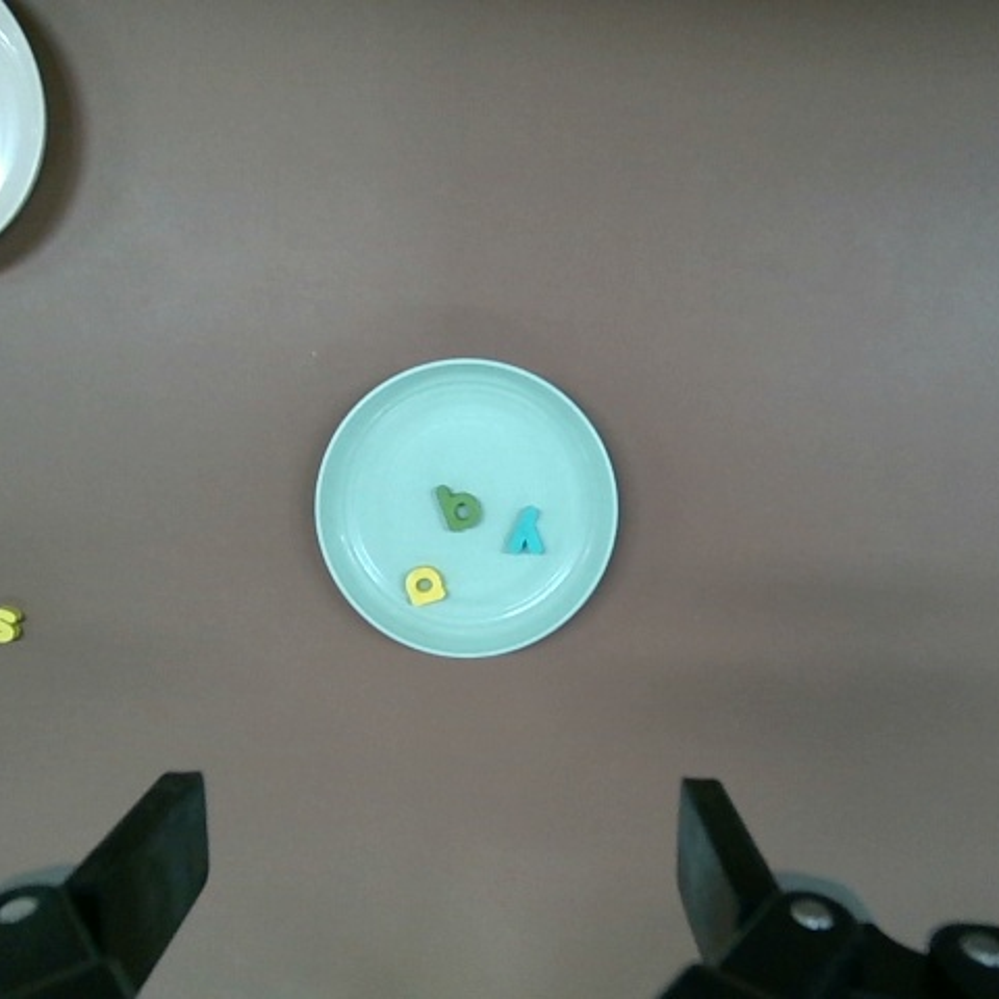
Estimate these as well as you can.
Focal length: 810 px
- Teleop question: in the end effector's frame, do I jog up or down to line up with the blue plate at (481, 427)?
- up
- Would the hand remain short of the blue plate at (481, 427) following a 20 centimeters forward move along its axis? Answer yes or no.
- yes
